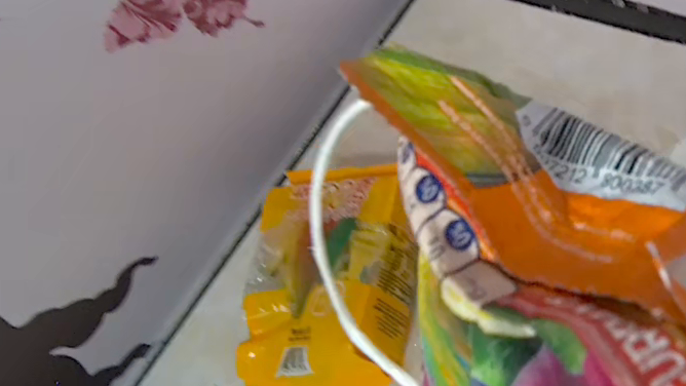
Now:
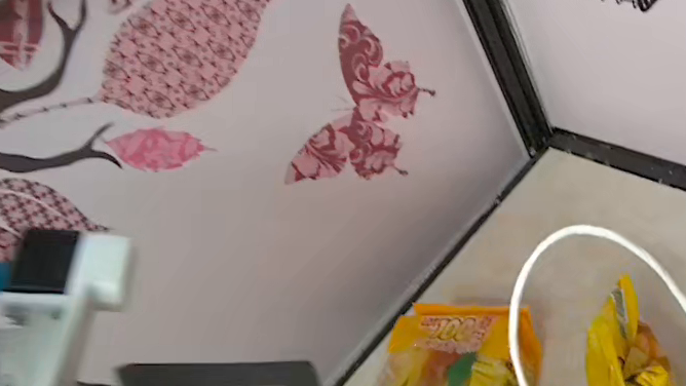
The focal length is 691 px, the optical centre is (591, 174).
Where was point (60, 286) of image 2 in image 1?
moved
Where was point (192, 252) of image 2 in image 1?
[1, 142]
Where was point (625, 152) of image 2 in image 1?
out of view
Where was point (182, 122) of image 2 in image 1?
out of view
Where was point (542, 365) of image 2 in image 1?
hidden
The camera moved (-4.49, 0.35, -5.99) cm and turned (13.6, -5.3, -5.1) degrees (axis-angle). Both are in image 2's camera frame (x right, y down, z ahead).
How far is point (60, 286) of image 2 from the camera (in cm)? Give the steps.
Match in image 1: it moved, so can't triangulate
Estimated depth ~ 31.4 cm
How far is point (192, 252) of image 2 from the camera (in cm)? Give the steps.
Match in image 1: (1, 142)
Lens distortion: small
Without the rotation = (1, 142) rotated by (-13.6, 5.3, 5.1) degrees = (97, 257)
Parallax in x = 97 - 192 = -95 px
Pixels from centre = 97 - 591 = -494 px
Depth = (focal length * move right - pixels from centre * move ahead) / parallax = (691 * (-4.49) - (-494) * (-5.99)) / (-95) = (-3102.59 - 2959.06) / (-95) = -6061.65 / (-95) = 63.8 cm
